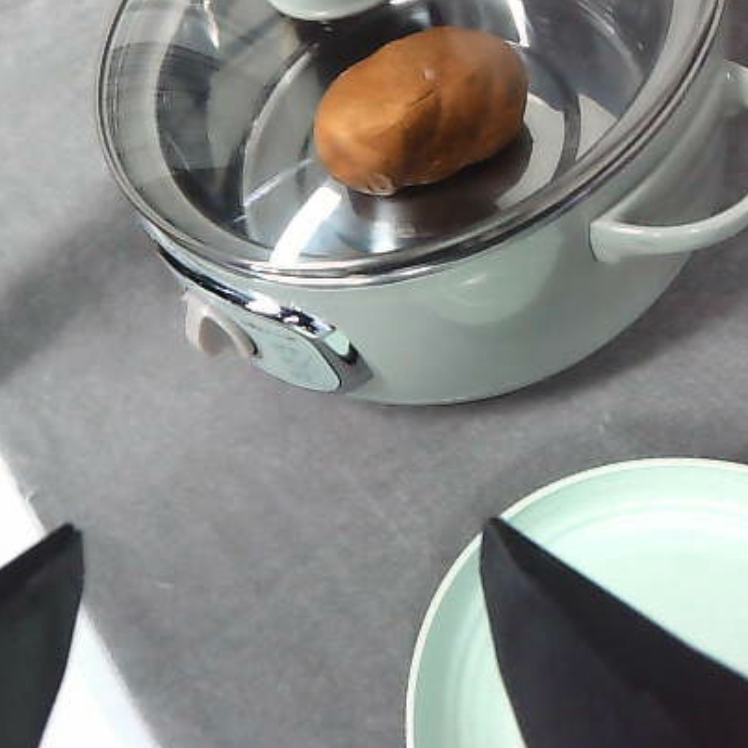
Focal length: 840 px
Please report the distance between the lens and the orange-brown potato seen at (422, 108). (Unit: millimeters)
343 millimeters
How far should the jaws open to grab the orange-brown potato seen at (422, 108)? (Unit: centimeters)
6.3 centimeters
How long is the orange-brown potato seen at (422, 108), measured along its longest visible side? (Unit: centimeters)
9.3 centimeters
